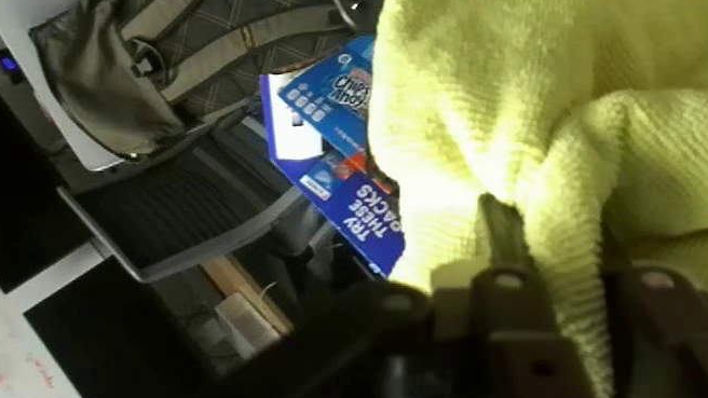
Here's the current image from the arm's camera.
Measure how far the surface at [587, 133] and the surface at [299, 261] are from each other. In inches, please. 84.1 in
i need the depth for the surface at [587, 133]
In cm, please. 15.1 cm
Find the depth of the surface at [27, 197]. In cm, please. 280.5 cm
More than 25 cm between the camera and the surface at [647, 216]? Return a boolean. False
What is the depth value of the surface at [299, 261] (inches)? 89.3 in
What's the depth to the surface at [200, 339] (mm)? 2652 mm
